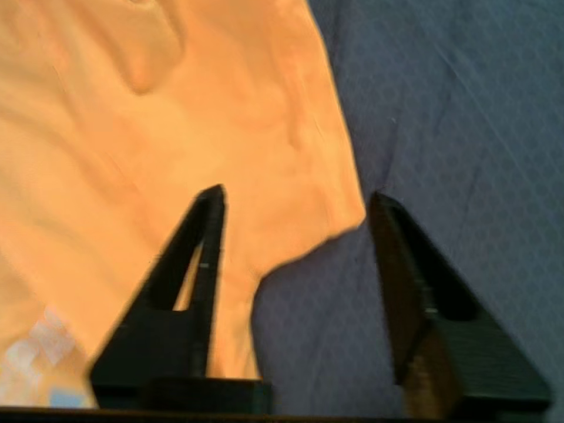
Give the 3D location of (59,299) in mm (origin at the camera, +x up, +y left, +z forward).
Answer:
(-46, 117, 192)

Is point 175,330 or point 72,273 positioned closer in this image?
point 175,330

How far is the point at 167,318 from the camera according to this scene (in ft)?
0.262

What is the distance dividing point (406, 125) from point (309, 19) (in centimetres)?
7.0

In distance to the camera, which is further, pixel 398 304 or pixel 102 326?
pixel 102 326

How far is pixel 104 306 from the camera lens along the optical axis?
19.0 cm

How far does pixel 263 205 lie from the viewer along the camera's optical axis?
180 mm

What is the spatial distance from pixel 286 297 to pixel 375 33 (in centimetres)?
14.2

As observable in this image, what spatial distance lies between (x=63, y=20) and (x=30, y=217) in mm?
97

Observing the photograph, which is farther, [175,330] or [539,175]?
[539,175]

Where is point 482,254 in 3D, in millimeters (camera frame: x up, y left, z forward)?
(-22, -102, 197)

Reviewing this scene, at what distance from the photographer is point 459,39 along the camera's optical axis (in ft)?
0.612

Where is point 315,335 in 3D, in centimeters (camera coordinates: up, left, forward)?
(-6.8, -1.8, 20.7)

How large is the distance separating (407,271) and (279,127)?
0.101 meters

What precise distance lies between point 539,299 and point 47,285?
25.4 cm

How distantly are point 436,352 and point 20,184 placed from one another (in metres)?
0.197

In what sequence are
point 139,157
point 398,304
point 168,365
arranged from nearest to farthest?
point 168,365
point 398,304
point 139,157

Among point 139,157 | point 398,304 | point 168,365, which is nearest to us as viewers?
point 168,365

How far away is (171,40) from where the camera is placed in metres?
0.171

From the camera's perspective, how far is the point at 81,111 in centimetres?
17.8

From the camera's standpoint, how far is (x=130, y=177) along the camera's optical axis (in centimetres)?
18.1

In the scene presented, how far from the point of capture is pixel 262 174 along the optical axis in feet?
0.584

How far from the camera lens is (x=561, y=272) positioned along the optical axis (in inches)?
7.68
